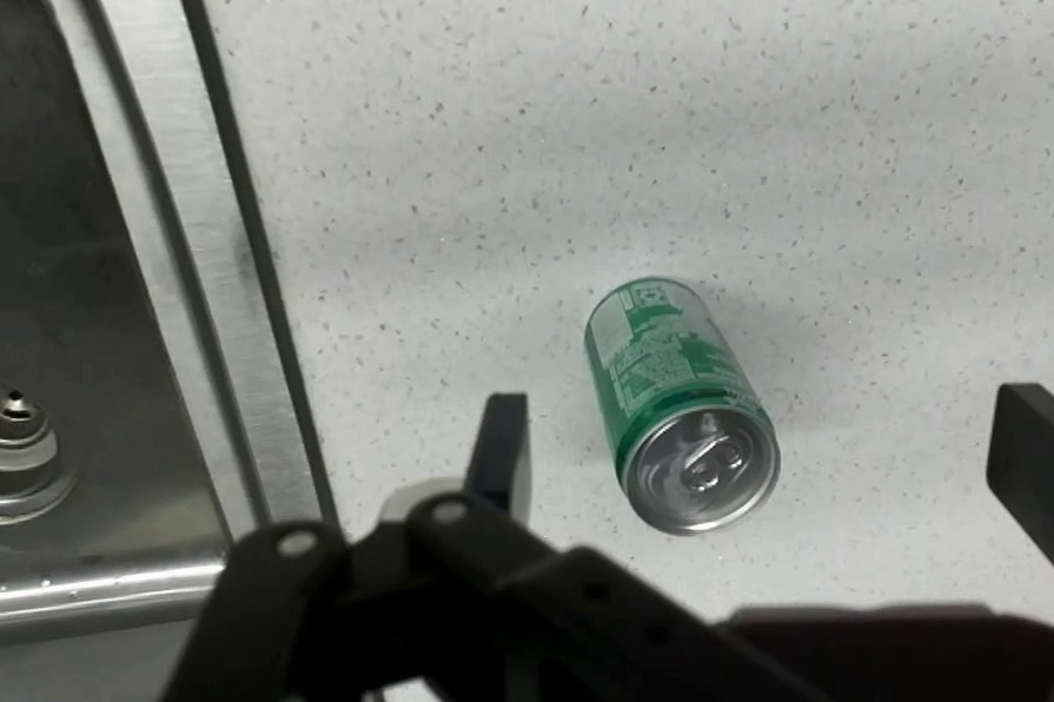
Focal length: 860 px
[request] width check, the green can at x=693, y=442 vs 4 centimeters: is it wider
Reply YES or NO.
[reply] YES
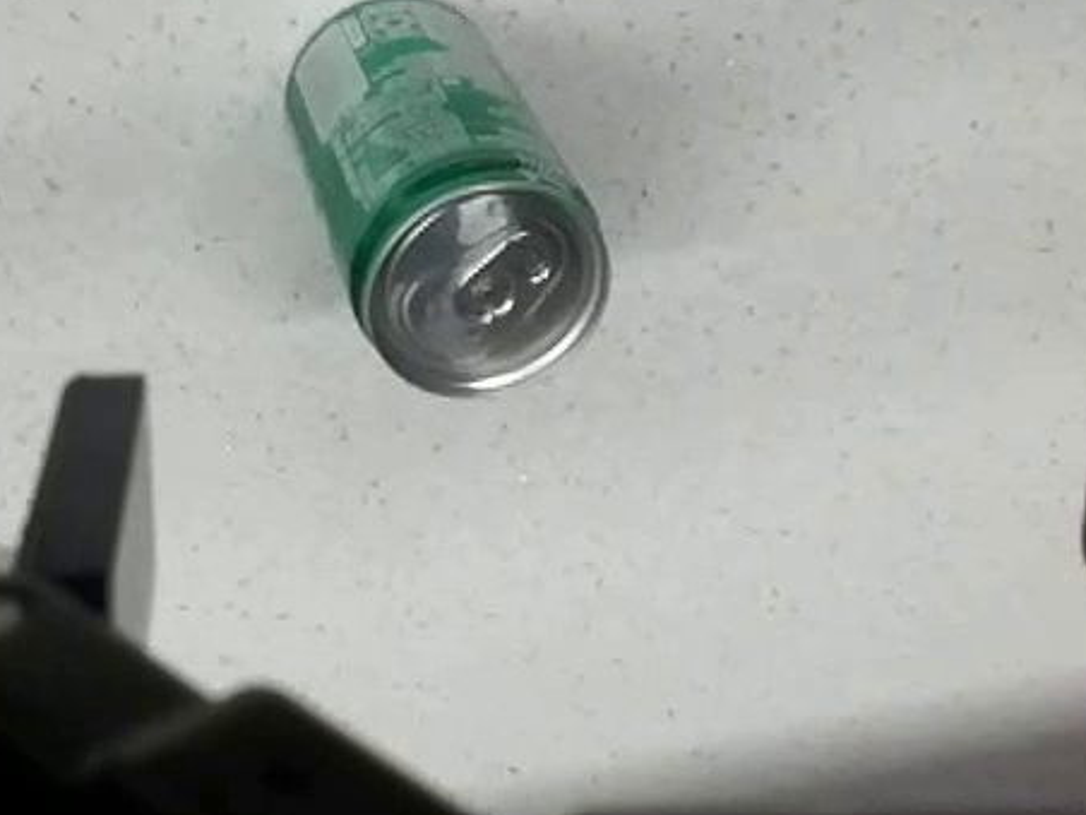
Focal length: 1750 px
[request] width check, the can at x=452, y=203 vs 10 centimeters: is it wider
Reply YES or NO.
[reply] NO
